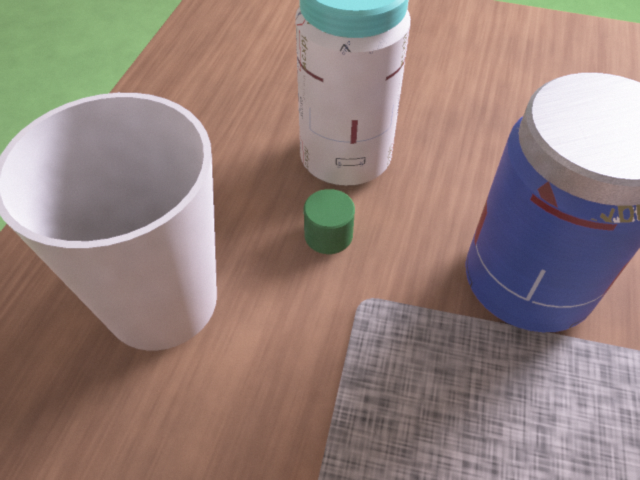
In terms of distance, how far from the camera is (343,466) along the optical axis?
0.882ft

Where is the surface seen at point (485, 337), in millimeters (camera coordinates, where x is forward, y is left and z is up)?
(308, -87, -51)

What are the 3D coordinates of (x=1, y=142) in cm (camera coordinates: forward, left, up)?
(146.4, 79.6, 24.4)

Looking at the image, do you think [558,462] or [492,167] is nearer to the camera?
[558,462]

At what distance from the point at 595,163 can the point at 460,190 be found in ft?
0.497

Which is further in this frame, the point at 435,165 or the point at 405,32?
the point at 435,165

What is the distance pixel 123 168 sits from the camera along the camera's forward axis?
28.9cm

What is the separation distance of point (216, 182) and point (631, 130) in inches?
9.39

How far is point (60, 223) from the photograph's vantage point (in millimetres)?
275

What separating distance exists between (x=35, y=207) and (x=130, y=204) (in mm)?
56

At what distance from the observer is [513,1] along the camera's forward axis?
184.8cm

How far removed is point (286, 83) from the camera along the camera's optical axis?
436mm

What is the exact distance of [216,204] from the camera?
36.6 cm

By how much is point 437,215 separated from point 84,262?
0.704 feet

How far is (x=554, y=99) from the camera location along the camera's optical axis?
24.4 centimetres

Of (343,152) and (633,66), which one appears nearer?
(343,152)

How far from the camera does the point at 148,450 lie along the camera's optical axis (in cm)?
27.5
